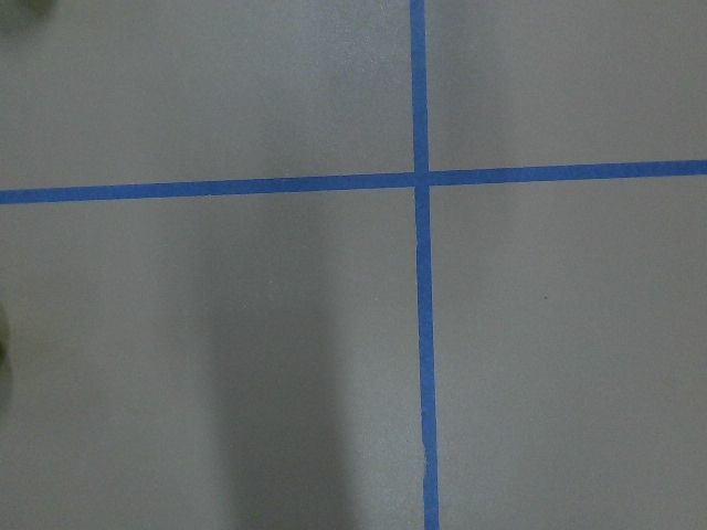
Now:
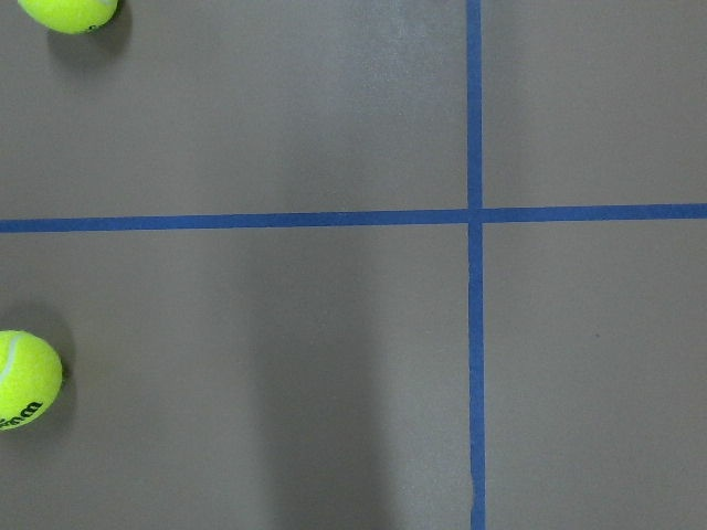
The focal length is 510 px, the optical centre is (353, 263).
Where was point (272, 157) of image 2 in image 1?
[211, 122]
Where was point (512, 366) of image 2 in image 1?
[461, 331]
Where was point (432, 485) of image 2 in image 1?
[384, 454]
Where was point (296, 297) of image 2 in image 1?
[240, 267]
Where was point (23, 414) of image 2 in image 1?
out of view
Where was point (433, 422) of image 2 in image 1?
[384, 390]
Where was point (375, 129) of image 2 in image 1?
[317, 91]
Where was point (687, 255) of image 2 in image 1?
[633, 214]
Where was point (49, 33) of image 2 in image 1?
out of view
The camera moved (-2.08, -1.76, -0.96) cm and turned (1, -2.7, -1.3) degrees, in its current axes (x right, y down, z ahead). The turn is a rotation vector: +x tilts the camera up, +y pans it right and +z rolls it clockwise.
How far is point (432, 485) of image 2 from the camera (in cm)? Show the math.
Match in image 1: (384, 454)
Lens distortion: small
With the camera's turn undone = (384, 454) rotated by (-1, 2.7, 1.3) degrees = (404, 466)
Parallax in x = 404 − 432 = -28 px
Pixels from centre = 404 − 353 = 51 px
Depth = (focal length × move right − pixels from centre × move ahead) ÷ parallax = (510 × (-2.08) − 51 × (-0.96)) ÷ (-28) = (-1060.8 − (-48.96)) ÷ (-28) = -1011.84 ÷ (-28) = 36.1 cm
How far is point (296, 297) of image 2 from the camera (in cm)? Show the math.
Match in image 1: (240, 267)
Lens distortion: small
With the camera's turn undone = (240, 267) rotated by (-1, 2.7, 1.3) degrees = (265, 274)
Parallax in x = 265 − 296 = -31 px
Pixels from centre = 265 − 353 = -88 px
Depth = (focal length × move right − pixels from centre × move ahead) ÷ parallax = (510 × (-2.08) − (-88) × (-0.96)) ÷ (-31) = (-1060.8 − 84.48) ÷ (-31) = -1145.28 ÷ (-31) = 36.9 cm
